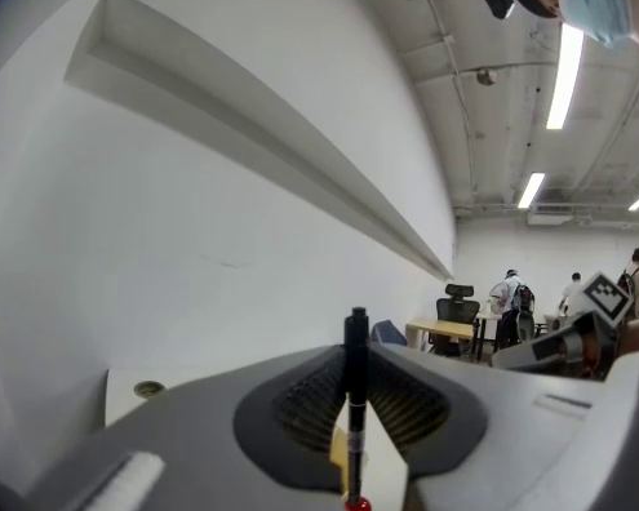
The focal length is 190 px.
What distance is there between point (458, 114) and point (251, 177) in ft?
8.346

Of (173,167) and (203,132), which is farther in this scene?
(203,132)

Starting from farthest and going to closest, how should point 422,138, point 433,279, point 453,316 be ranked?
1. point 433,279
2. point 453,316
3. point 422,138

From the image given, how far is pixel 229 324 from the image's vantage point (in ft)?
1.709

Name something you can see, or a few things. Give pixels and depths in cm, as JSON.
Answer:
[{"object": "thin black marker", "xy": [354, 409], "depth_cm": 10.3}]

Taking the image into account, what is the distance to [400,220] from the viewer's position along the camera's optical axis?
1.107m

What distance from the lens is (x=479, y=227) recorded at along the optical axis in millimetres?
3818

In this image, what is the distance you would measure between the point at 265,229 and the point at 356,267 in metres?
0.558

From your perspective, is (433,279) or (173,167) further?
(433,279)

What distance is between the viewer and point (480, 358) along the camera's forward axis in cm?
235.3

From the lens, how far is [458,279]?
156.68 inches

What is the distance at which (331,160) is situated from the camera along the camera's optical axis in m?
0.667

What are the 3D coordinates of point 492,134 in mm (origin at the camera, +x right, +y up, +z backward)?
(2348, 1711, -1793)

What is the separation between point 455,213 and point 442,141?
2555 millimetres

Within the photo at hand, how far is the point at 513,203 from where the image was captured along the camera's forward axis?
115.39 inches

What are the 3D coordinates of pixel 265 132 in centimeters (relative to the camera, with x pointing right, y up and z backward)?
(-18.4, 39.4, -56.3)

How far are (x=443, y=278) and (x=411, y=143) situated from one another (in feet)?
10.359

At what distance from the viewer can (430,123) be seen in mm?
1916
